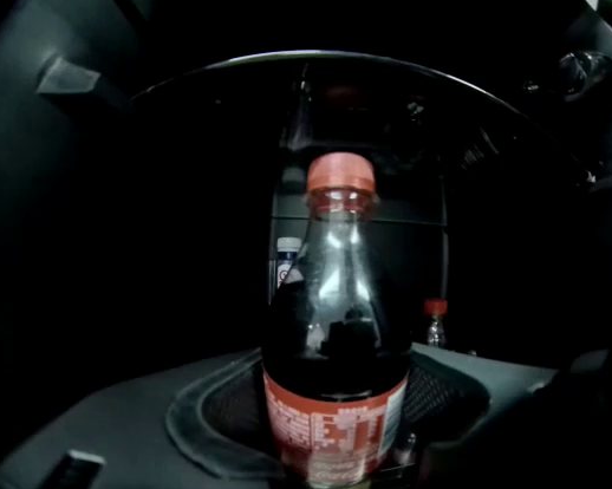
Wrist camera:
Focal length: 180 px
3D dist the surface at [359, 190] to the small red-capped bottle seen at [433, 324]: 0.187 m
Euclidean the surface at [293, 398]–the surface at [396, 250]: 0.236 m
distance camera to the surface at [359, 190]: 0.098 m
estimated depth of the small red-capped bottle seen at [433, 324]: 0.167 m
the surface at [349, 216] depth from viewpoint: 0.101 m
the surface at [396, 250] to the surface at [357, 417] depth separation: 0.182 m
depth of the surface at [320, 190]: 0.102 m
